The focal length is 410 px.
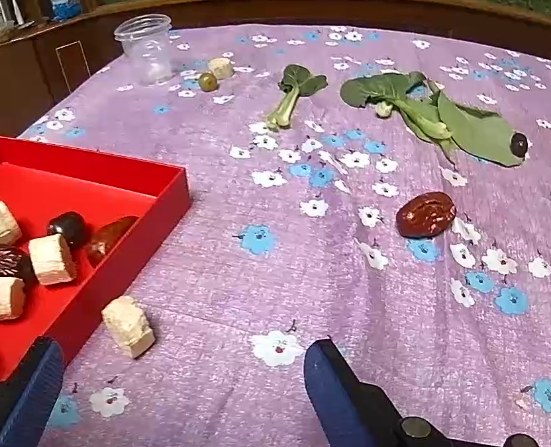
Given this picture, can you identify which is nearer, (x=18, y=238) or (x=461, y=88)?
(x=18, y=238)

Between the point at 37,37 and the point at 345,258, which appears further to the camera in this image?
the point at 37,37

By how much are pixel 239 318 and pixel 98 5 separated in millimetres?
1511

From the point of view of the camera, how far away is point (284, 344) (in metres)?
0.212

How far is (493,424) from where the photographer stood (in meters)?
0.168

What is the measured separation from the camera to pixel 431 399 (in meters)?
0.182

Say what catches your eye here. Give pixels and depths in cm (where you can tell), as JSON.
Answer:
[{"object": "small bok choy", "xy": [291, 96], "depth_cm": 42.9}, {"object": "clear plastic cup", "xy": [147, 47]}, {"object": "red date", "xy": [425, 214], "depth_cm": 26.1}, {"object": "green olive-like fruit", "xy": [206, 81], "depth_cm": 46.2}, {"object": "red tray", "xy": [169, 182]}]

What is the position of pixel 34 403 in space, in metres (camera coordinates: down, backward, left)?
(0.042, -0.074, 0.053)

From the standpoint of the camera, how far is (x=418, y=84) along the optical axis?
0.457 metres

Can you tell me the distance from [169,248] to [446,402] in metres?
0.199

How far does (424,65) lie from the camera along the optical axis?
1.726 ft

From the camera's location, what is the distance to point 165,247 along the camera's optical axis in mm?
270

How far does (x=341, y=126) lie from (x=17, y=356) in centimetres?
33.6

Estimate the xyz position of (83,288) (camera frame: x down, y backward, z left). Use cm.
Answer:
(3.5, -19.9, 10.2)

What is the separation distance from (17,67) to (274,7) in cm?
99.3

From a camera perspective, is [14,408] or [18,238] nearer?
[14,408]

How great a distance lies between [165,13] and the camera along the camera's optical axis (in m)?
1.252

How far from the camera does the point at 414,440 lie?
2.85 inches
